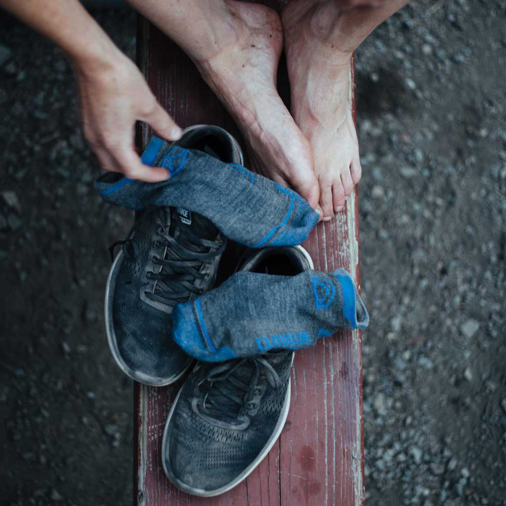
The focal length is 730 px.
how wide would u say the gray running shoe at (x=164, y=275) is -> 10.9 centimeters
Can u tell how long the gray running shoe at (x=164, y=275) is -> 28.0 centimeters
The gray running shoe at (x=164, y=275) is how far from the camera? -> 78.4 centimeters
